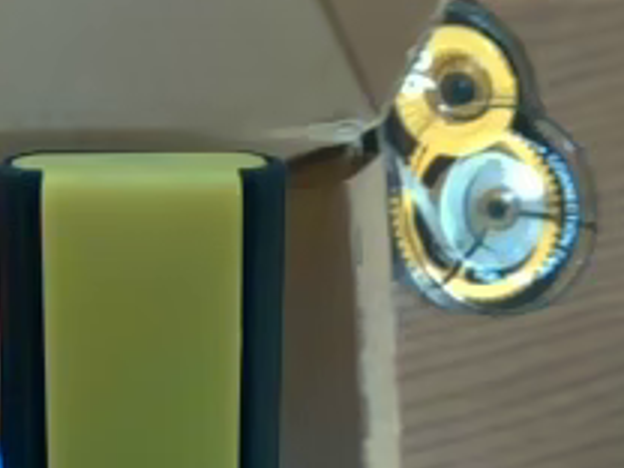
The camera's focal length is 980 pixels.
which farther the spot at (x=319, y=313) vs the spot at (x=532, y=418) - The spot at (x=532, y=418)
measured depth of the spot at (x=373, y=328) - 5 inches
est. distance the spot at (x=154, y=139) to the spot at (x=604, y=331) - 7 inches
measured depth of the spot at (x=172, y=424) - 3 inches
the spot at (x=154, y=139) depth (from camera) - 4 inches
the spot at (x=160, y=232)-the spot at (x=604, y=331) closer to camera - The spot at (x=160, y=232)
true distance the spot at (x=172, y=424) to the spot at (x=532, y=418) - 7 inches
